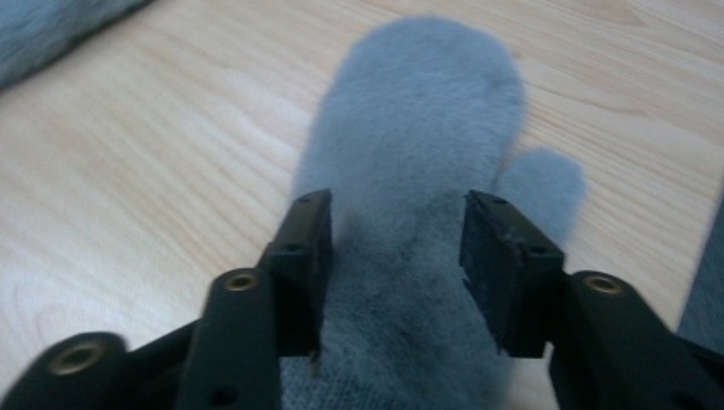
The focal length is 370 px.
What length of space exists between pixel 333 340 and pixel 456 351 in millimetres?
31

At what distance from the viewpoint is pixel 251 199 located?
0.523 ft

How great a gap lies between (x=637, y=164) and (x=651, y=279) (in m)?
0.054

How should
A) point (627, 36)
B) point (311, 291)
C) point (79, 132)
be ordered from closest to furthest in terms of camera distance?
point (311, 291) < point (79, 132) < point (627, 36)

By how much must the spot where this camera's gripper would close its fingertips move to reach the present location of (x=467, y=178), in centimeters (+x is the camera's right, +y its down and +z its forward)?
(2.3, -1.5, 0.1)

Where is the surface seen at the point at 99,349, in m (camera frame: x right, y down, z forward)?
(-0.035, 0.019, 0.049)

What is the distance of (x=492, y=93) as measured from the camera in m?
0.142

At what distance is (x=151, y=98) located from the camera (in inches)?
7.16

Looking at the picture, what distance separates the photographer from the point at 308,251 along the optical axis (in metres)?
0.067

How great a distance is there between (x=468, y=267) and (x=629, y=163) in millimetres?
130

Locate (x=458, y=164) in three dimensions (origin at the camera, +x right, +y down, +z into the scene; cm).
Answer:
(3.0, -1.2, 11.6)

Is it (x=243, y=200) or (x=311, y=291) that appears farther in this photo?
(x=243, y=200)

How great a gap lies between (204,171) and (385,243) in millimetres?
101

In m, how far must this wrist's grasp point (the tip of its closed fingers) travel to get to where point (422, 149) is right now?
0.027

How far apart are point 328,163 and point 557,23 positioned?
17.1 cm

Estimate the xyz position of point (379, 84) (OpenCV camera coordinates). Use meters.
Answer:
(0.007, -0.045, 0.138)

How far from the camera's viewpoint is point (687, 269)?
0.148 meters

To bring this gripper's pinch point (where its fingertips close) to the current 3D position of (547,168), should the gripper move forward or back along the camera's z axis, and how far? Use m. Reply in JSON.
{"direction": "forward", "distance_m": 0.022}

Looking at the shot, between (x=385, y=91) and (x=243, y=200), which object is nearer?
(x=385, y=91)

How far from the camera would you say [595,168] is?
16.7 centimetres

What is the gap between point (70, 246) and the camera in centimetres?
15.0

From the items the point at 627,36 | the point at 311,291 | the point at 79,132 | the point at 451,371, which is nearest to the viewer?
the point at 311,291

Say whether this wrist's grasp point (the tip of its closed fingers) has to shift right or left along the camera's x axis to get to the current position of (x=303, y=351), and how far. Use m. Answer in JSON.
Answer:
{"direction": "left", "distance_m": 0.020}

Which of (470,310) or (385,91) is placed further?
(385,91)

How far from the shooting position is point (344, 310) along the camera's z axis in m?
0.098

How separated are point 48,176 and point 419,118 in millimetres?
163

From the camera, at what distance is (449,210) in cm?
10.7
